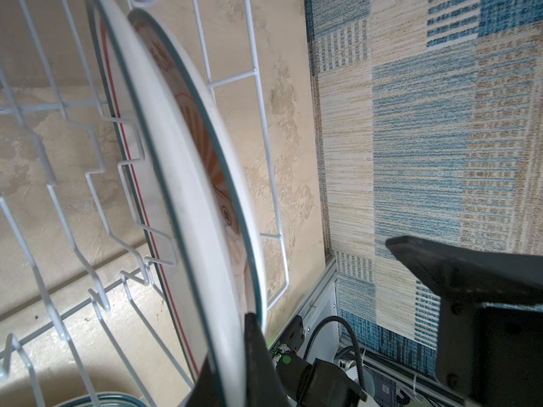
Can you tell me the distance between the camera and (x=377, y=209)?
567mm

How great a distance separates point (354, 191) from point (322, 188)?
80 mm

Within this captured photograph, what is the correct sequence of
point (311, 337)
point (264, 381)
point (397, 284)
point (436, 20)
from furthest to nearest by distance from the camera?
point (397, 284)
point (311, 337)
point (436, 20)
point (264, 381)

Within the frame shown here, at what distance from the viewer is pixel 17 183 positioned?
0.144m

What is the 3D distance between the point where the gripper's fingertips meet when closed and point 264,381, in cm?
3.3

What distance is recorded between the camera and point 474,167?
1.462ft

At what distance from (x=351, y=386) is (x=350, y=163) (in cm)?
40.1

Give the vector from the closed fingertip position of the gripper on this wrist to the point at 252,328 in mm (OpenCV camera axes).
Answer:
(8, -7, -13)

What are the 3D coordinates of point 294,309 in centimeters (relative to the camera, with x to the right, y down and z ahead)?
(4.6, 21.7, 52.0)

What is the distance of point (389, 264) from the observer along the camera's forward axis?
0.601 meters

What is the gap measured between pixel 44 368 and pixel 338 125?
0.590 m

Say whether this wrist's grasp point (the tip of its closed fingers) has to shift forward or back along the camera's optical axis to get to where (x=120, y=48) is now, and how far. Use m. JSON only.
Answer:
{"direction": "back", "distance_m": 0.040}

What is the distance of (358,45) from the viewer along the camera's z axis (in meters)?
0.470

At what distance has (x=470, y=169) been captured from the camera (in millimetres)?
450

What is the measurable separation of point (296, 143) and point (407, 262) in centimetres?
34.4

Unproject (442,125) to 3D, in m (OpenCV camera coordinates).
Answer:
(0.296, -0.130, 0.449)

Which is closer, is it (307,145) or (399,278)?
(307,145)

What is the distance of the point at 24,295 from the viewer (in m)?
0.154

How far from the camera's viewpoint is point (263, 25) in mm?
350

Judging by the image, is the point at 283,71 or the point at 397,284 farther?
the point at 397,284

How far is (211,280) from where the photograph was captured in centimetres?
6.1

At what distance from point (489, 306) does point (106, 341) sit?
1.012ft

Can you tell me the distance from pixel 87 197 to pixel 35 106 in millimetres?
75

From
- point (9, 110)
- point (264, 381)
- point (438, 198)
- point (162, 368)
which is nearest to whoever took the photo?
point (264, 381)

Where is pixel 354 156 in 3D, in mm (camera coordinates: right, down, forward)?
(184, -101, 553)

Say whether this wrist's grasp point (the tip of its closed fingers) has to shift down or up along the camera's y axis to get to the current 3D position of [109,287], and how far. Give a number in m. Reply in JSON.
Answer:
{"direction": "down", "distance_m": 0.029}
